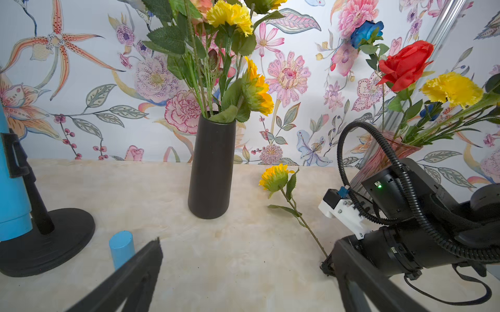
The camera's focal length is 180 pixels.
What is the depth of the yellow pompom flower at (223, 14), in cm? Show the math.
Physical size ≈ 6.7 cm
Endpoints: (209, 10), (251, 23)
Apparent size = √((251 - 209)² + (23 - 10)²) = 44 px
Depth = focal length × physical size / apparent size = 180 × 6.7 / 44 = 27.4 cm
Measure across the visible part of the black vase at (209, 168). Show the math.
Physical size ≈ 8.1 cm
Endpoints: (192, 166), (232, 171)
Apparent size = √((232 - 192)² + (171 - 166)²) = 40 px
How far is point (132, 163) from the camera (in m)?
0.505
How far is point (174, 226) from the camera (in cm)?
36.4
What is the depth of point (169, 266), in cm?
29.9
